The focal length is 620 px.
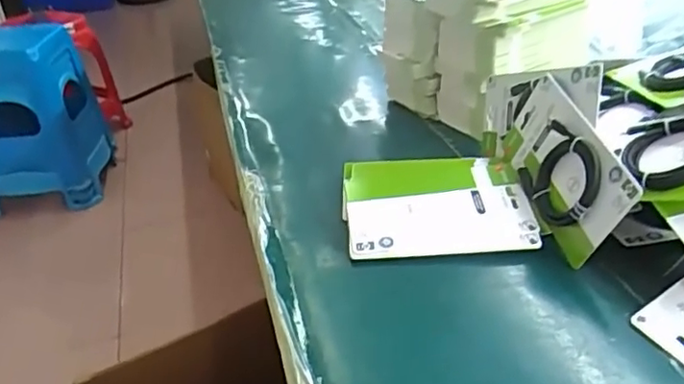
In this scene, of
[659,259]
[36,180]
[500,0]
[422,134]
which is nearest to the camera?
[659,259]

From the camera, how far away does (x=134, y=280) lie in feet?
6.809

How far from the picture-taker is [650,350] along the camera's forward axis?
1.590 feet

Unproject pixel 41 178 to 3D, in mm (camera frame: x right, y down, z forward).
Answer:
(-958, -44, 1981)

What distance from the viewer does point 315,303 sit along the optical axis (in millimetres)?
552

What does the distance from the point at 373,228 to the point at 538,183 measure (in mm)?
173

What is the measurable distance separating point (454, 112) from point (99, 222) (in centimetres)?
164.4

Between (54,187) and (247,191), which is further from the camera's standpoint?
(54,187)

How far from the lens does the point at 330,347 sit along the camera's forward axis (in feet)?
1.658

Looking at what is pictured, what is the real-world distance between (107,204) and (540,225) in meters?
1.889

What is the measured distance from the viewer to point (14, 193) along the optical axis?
201.3 cm

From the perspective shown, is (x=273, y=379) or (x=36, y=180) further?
(x=36, y=180)

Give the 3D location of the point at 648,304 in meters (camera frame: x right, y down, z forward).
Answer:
(0.250, 0.092, 0.506)

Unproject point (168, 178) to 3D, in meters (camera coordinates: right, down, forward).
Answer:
(-0.609, -0.049, 2.181)

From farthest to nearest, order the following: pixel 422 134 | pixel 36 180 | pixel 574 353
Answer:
pixel 36 180 > pixel 422 134 > pixel 574 353

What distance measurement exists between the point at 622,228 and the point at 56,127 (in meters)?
1.785

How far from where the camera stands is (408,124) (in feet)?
2.978

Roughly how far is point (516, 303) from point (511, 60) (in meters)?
0.349

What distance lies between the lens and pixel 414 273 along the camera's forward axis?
0.580 meters

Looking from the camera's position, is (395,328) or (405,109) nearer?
(395,328)

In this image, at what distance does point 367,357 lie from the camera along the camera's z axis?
489 millimetres

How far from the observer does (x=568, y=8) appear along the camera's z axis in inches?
30.19

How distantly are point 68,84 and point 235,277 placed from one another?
33.43 inches
